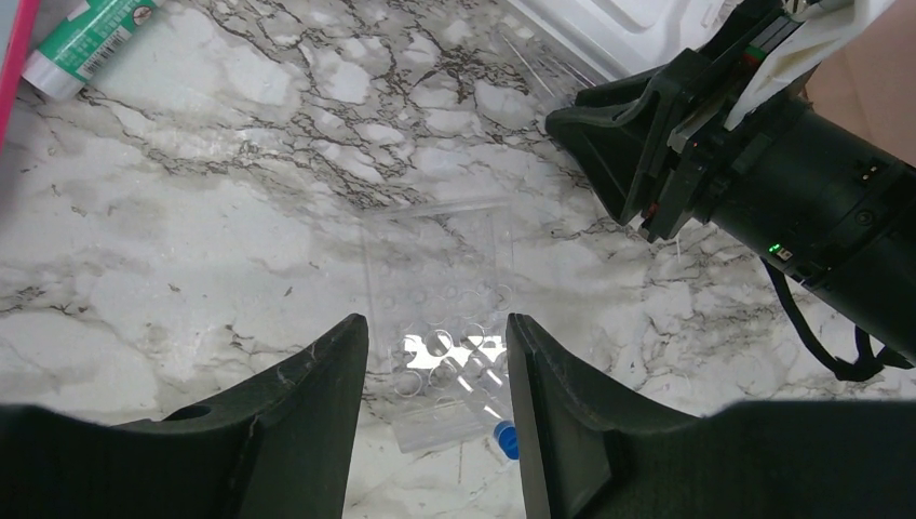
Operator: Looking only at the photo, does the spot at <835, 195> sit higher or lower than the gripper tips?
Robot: higher
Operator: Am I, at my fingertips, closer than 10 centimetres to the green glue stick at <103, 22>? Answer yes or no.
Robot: no
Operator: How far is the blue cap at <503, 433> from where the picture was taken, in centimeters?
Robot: 22.1 centimetres
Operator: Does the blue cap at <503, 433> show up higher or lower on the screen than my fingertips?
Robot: lower
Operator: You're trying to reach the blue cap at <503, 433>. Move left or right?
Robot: right
